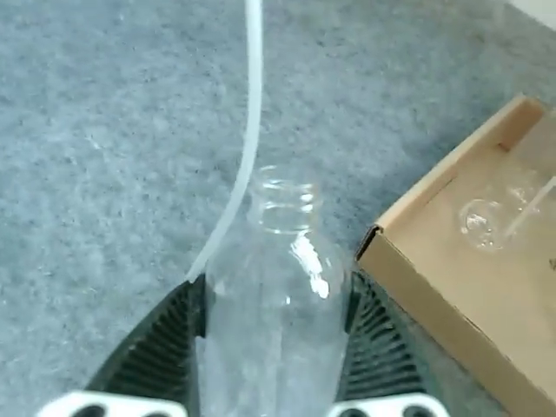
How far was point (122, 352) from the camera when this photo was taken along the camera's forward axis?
0.276ft

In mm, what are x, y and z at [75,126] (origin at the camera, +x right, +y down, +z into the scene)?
(-136, -53, 251)

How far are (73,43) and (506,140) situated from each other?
31.9cm

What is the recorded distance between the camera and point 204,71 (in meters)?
0.290

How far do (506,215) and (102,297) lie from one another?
241 mm

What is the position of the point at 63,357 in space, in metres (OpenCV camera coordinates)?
(-0.103, 0.069, 0.182)

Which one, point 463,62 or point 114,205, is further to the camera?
point 463,62

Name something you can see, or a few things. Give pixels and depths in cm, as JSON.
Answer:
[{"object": "dip tube", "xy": [248, 130], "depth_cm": 26.5}, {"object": "open bottle", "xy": [281, 261], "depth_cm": 12.0}]

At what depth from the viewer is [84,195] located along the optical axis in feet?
0.744

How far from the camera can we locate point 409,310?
0.205 meters

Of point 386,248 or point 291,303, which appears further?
point 386,248

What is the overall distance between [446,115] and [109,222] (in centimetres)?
24.2

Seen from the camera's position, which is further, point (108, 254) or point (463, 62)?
point (463, 62)

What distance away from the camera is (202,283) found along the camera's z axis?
0.386 ft

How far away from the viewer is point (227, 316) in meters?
0.120

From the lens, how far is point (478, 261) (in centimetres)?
23.0

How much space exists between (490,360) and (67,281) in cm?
20.6

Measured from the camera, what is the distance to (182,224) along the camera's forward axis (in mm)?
223
